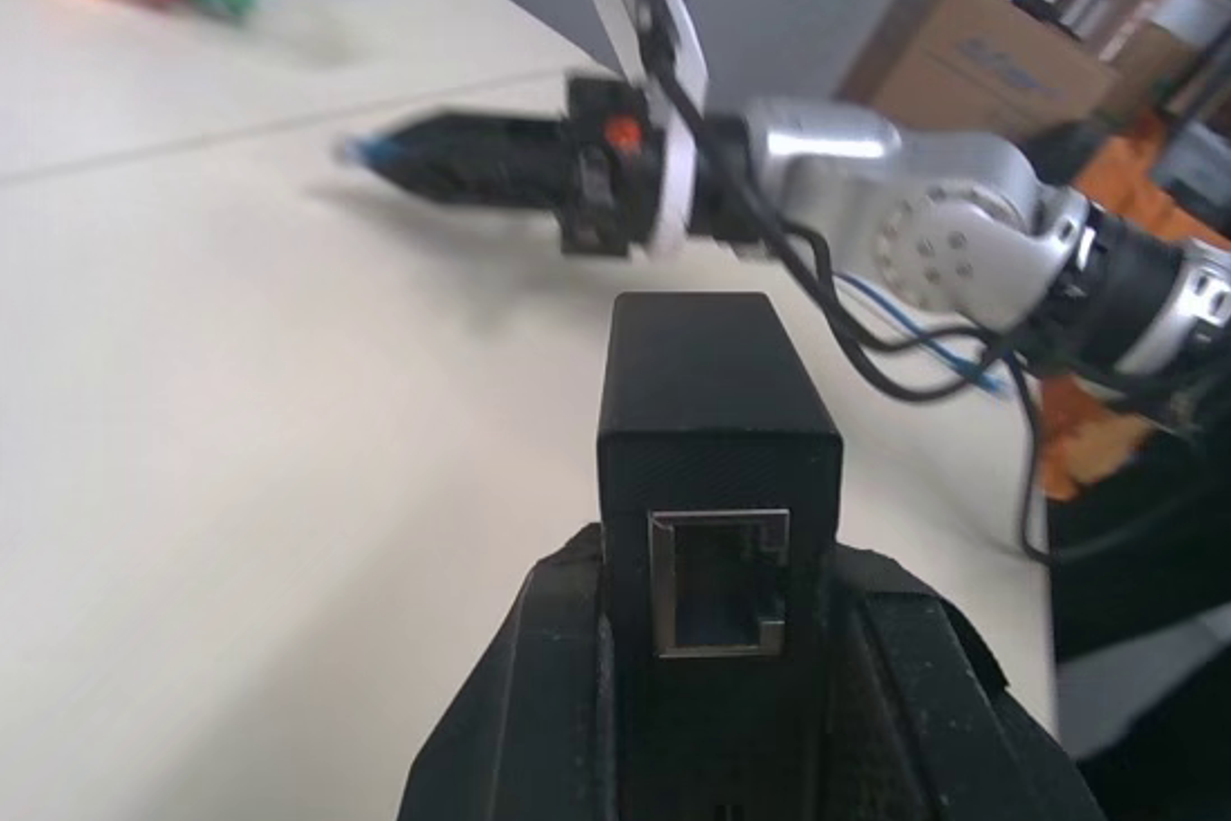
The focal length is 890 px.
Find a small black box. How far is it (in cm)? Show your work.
Pixel: (718, 443)
Edge pixels: (611, 614), (824, 614)
Apparent size = 824 − 611 = 213 px
Real size ≈ 1.9 cm
Distance from the camera = focal length × real size / apparent size = 890 × 1.9 / 213 = 7.9 cm
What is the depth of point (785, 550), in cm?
7.6
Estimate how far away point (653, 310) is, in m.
0.111
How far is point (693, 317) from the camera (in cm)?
10.8
